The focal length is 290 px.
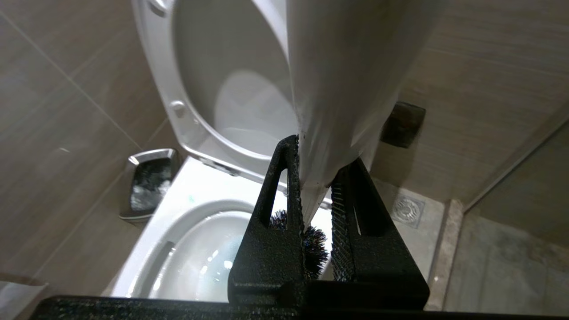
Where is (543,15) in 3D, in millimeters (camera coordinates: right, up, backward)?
(387, 214, -423)

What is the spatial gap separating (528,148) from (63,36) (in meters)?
1.086

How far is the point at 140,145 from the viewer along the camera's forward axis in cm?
93.4

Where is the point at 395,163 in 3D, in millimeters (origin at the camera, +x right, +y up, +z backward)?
(355, -16, -915)

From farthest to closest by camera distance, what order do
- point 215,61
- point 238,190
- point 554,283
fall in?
point 554,283, point 238,190, point 215,61

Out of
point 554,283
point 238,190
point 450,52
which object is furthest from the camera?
point 554,283

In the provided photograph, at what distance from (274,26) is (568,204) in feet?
2.794

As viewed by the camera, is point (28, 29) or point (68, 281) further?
point (68, 281)

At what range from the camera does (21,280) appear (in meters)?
0.730

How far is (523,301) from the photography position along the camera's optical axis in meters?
0.792

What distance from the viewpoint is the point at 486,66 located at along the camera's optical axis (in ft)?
1.706

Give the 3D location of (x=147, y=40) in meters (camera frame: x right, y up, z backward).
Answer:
(-0.218, 0.187, -0.450)

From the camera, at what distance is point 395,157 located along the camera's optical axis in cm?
88.9

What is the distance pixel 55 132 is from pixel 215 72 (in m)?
0.517

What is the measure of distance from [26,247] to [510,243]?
1.370 meters

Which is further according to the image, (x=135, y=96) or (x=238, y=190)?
(x=135, y=96)

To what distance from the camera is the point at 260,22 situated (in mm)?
355

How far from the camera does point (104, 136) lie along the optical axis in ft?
2.674

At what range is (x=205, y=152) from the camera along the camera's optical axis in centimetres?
64.6

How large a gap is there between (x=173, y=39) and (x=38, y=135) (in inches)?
19.91

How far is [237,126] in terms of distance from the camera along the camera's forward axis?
0.558 m

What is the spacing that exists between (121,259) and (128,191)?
33.9 centimetres

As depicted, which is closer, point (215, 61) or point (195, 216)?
point (215, 61)
